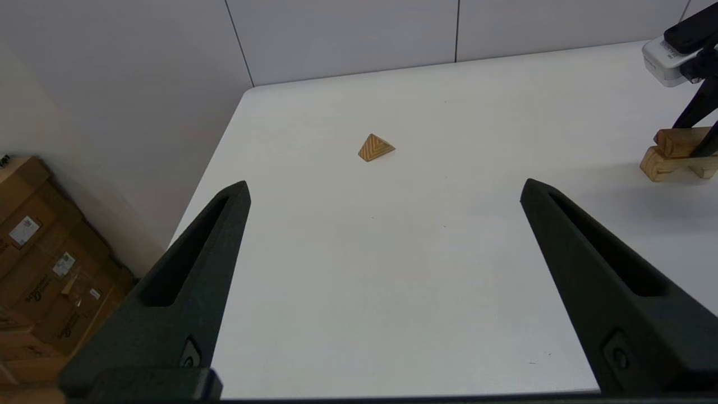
(1) Estimate how far from the lens the arched block at column 668, row 166 is.
Solution: 38.4 centimetres
(2) Estimate how far from the lens point column 245, row 303 is.
Solution: 34.4 centimetres
(3) Estimate how far from the lens point column 608, row 265 is.
Solution: 8.2 centimetres
(4) Estimate how far from the lens point column 445, row 297 is.
Solution: 32.6 centimetres
(5) Estimate how far from the lens point column 230, row 340 is.
Solution: 31.7 centimetres
